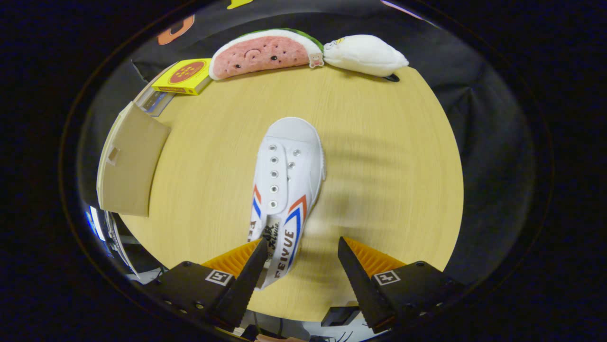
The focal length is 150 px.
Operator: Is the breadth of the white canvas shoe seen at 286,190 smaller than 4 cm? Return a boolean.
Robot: false
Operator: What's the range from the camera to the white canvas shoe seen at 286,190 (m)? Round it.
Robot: 0.16
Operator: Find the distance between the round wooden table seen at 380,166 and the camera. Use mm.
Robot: 208
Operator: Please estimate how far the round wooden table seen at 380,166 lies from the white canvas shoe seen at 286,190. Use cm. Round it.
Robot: 14
